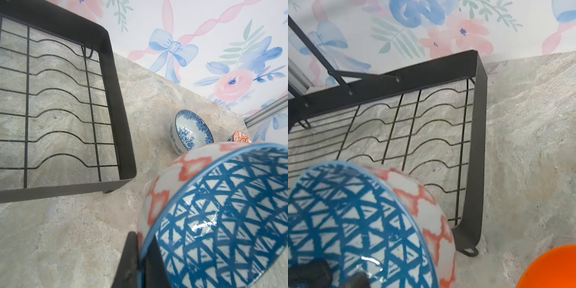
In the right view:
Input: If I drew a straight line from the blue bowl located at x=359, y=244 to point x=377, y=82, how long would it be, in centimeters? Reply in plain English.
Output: The 3D distance between the blue bowl located at x=359, y=244 and point x=377, y=82 comes to 37.0 cm.
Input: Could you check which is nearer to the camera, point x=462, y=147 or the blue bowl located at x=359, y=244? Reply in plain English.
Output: Checking point x=462, y=147 against the blue bowl located at x=359, y=244, the one with less depth is the blue bowl located at x=359, y=244.
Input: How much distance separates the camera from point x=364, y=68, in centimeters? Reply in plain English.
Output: In this image, the depth of point x=364, y=68 is roughly 70.7 cm.
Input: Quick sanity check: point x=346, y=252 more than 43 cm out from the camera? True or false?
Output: false
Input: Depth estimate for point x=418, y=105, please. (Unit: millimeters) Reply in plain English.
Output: In this image, the depth of point x=418, y=105 is roughly 521 mm.
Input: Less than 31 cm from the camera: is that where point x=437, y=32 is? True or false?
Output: false
